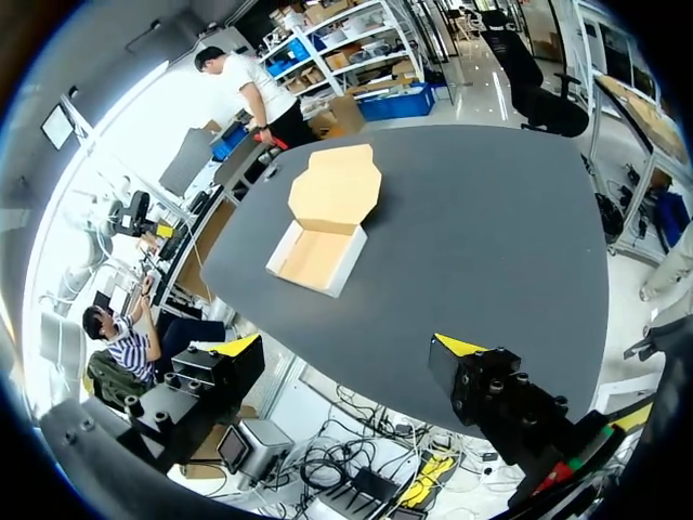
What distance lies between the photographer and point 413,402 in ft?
0.878

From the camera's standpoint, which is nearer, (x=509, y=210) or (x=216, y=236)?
(x=509, y=210)

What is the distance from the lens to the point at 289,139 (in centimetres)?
146.3

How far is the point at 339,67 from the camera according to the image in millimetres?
2125

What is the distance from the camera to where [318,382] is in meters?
1.100

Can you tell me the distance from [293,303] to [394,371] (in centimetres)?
25.2

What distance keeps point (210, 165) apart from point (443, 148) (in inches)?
112.63

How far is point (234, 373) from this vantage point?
0.257 feet

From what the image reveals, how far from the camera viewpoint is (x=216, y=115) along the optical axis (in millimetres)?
2627

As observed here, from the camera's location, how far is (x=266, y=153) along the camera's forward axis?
8.943ft

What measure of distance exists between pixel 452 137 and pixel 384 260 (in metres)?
0.401

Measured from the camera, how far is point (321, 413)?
3.087ft

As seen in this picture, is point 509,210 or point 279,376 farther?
point 279,376

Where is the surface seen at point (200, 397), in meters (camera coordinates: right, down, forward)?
(-0.049, 0.045, 0.054)

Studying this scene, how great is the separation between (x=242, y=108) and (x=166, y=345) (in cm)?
346.7

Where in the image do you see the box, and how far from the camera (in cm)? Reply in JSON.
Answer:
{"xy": [316, 258], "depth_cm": 49.6}

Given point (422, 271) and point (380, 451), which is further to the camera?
point (380, 451)

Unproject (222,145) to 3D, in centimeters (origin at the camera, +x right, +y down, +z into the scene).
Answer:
(-134.0, -121.6, 191.6)
